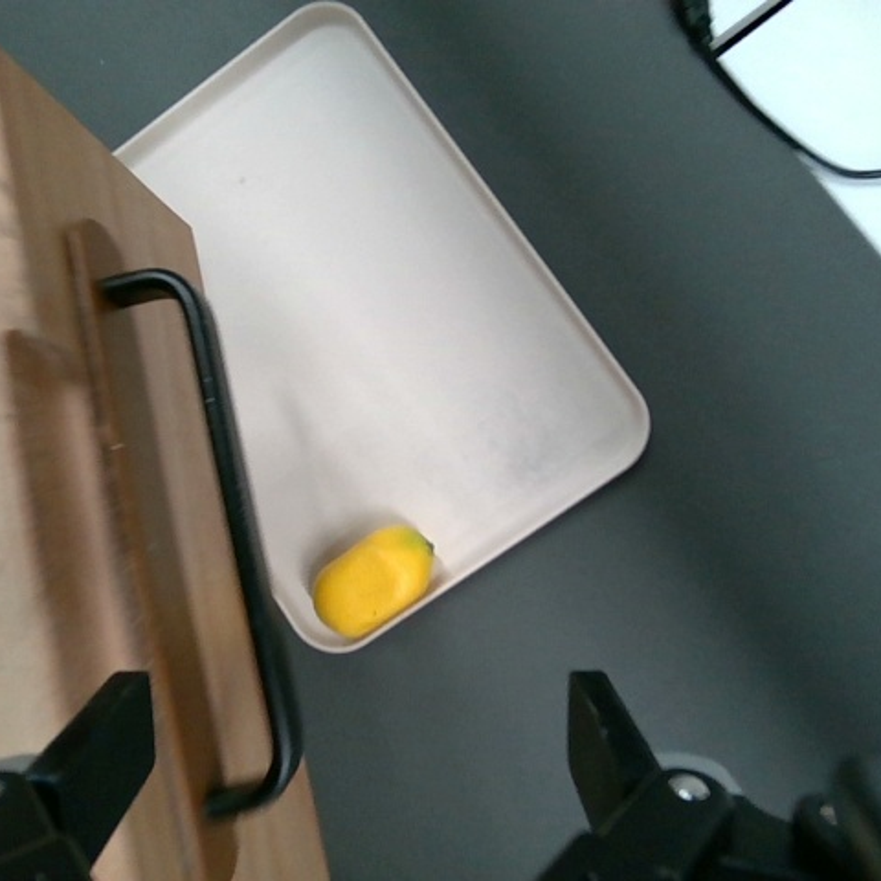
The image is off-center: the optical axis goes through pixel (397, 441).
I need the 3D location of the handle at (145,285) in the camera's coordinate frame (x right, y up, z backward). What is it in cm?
[-7.4, 4.6, -20.7]
